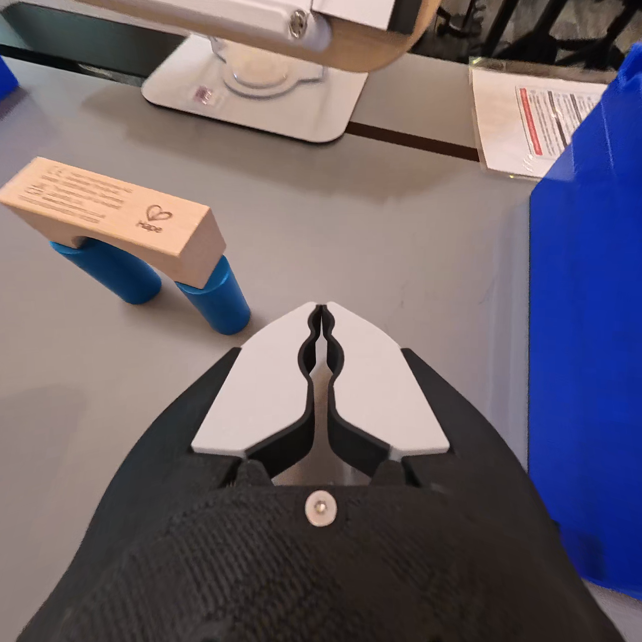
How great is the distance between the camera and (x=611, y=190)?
152mm

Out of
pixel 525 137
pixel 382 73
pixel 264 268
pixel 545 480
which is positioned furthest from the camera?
pixel 382 73

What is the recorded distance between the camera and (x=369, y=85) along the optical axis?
317 mm

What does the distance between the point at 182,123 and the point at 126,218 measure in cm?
23.4

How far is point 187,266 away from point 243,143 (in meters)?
0.216

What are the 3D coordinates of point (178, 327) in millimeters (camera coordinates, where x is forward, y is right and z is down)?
(194, -103, 4)

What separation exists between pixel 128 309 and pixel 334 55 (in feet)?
0.739

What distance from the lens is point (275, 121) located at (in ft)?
0.915

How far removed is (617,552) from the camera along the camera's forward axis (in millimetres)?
105

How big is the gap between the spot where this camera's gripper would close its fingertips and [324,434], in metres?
0.083

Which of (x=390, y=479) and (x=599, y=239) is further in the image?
(x=599, y=239)

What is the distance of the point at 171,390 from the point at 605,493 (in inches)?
9.07

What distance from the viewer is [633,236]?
0.130m

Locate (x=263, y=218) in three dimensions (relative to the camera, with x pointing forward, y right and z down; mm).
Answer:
(235, -50, -90)

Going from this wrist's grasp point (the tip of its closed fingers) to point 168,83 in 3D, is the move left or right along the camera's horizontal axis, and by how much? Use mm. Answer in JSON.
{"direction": "left", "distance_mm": 168}

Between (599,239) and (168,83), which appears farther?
(168,83)

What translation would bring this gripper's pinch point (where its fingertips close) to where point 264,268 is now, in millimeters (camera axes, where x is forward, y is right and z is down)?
(71, -46, -35)

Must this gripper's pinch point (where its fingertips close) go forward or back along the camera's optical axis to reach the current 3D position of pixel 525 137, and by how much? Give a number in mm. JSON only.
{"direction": "forward", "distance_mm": 143}

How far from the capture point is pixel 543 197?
0.746 ft

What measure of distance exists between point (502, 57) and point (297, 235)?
1948 millimetres

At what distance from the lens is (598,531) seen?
11.5cm

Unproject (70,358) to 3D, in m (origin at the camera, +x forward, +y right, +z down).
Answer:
(0.182, -0.169, 0.025)

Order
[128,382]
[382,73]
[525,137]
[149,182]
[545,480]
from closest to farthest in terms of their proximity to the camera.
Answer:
[545,480], [128,382], [149,182], [525,137], [382,73]

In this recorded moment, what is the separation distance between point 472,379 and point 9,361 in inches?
12.34

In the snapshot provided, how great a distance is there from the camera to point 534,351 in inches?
7.40

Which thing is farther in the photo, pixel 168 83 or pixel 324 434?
pixel 168 83

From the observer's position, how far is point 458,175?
26.5cm
